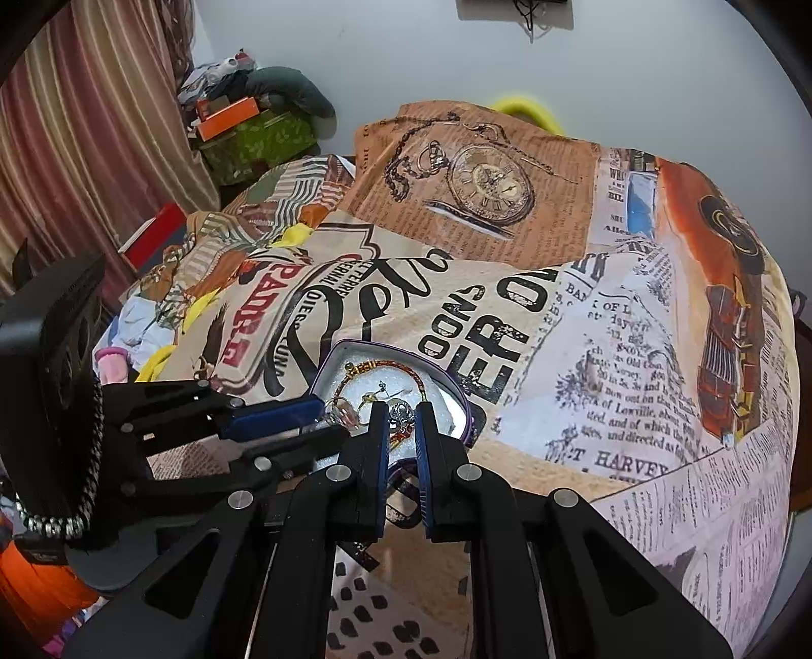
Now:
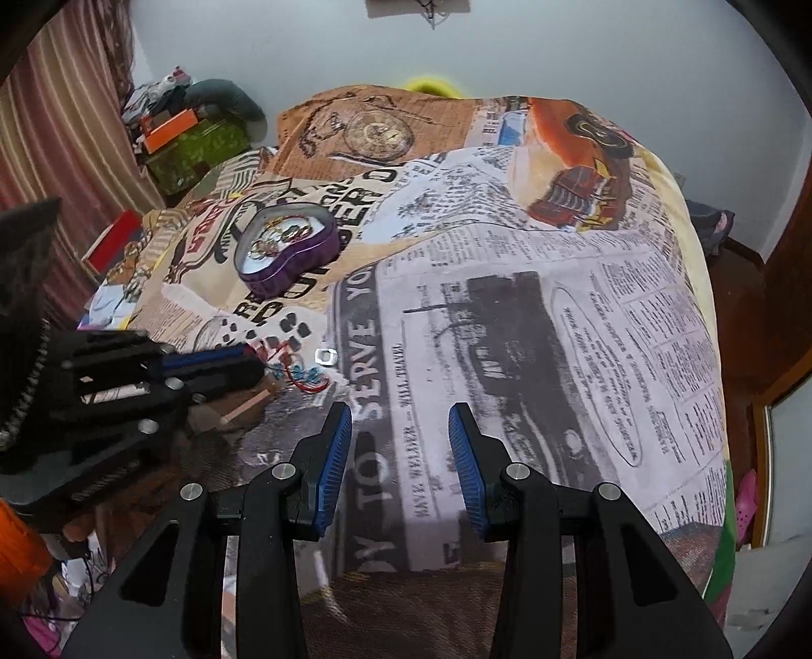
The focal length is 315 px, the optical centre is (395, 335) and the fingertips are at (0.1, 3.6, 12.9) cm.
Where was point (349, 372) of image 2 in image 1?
out of view
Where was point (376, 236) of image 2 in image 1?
[522, 437]
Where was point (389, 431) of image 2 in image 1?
out of view
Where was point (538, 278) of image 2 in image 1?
[692, 555]
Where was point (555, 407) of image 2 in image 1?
out of view
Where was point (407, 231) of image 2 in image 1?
[568, 442]
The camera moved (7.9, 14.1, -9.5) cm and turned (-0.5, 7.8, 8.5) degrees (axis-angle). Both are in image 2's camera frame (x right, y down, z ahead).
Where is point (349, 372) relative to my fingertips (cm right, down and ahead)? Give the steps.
Same point in image 1: out of view, so can't triangulate
Depth ~ 16.9 cm
Right of the camera = (x - centre x) * depth / focal length = (349 - 395) * 16.9 / 315 = -2.5 cm
Down from the camera = (y - centre y) * depth / focal length = (372 - 335) * 16.9 / 315 = 2.0 cm
From the fingertips = (right, down, depth) - fingertips = (-2.5, 2.0, 16.9) - (0.1, 3.6, 12.9) = (-2.6, -1.6, 4.0) cm
Would closing now pinch that exact spot? no
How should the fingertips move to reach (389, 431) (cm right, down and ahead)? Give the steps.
Same point in image 1: out of view, so can't triangulate
Depth ~ 14.3 cm
Right of the camera = (x - centre x) * depth / focal length = (389 - 395) * 14.3 / 315 = -0.3 cm
Down from the camera = (y - centre y) * depth / focal length = (431 - 335) * 14.3 / 315 = 4.4 cm
From the fingertips = (right, down, depth) - fingertips = (-0.3, 4.4, 14.3) - (0.1, 3.6, 12.9) = (-0.4, 0.8, 1.4) cm
Would closing now pinch that exact spot? maybe
